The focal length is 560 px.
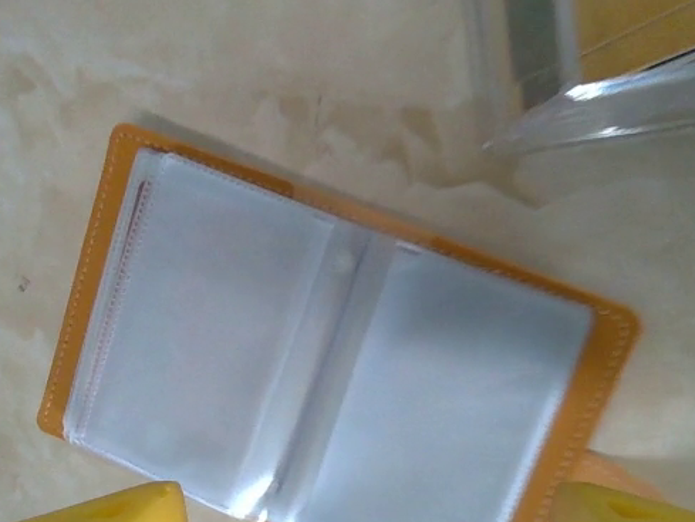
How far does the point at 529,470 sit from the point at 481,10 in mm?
122

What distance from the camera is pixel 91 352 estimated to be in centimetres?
17.7

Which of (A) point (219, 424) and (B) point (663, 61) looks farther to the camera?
(A) point (219, 424)

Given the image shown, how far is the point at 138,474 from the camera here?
185 millimetres

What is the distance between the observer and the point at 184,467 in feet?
0.56

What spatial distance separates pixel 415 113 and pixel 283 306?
6.5 centimetres

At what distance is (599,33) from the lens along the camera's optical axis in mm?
111

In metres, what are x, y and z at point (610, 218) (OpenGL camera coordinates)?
(0.069, 0.011, -0.145)

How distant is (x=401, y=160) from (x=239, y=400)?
84 millimetres

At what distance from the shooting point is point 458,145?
0.15 meters

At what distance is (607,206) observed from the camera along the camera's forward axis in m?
0.14

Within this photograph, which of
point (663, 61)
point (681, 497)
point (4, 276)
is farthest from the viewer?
point (4, 276)

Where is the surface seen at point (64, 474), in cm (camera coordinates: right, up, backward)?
(-9.9, -7.5, -19.3)

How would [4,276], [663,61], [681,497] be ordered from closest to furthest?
[663,61], [681,497], [4,276]

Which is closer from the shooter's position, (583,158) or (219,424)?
(583,158)

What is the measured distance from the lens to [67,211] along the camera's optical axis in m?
0.19

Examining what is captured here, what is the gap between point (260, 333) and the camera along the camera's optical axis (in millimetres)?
161

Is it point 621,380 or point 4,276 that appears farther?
point 4,276

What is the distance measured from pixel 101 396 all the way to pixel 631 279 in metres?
0.16

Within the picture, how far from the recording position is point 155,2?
176 millimetres

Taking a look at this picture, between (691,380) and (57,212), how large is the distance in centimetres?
19.8

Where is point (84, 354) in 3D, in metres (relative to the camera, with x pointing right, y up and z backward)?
(-0.084, -0.030, -0.179)

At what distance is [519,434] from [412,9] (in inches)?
4.65
